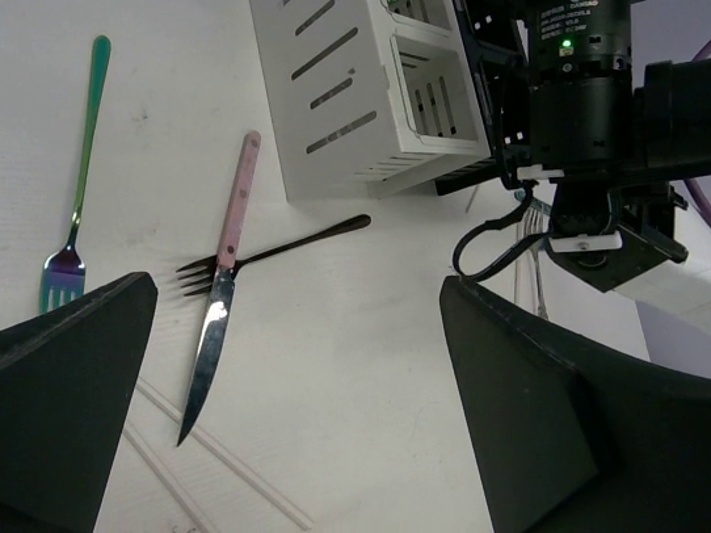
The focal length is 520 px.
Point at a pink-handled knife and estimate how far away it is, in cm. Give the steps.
Position in the image: (222, 293)
Endpoints: (193, 426), (255, 132)
Size in the image = √((255 - 193)² + (426 - 132)²) = 300 px
Real size ≈ 22.1 cm
Distance from the camera = focal length × real size / size in the image = 520 × 22.1 / 300 = 38.3 cm
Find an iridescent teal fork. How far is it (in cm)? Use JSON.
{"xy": [64, 271], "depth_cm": 30.2}
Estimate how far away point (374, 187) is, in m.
0.50
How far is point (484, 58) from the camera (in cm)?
42.9
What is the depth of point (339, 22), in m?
0.37
